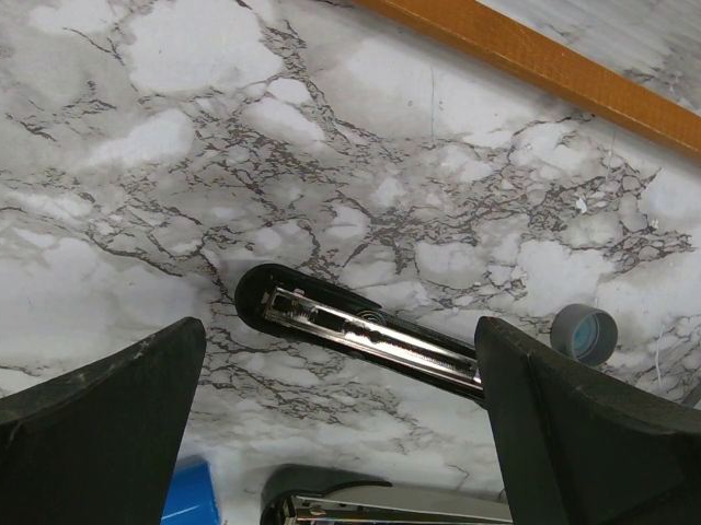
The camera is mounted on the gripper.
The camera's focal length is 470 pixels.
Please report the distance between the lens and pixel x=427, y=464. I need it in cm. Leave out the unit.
24.6
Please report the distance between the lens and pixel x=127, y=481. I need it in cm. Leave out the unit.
9.9
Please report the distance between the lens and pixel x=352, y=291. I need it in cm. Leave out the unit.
22.2
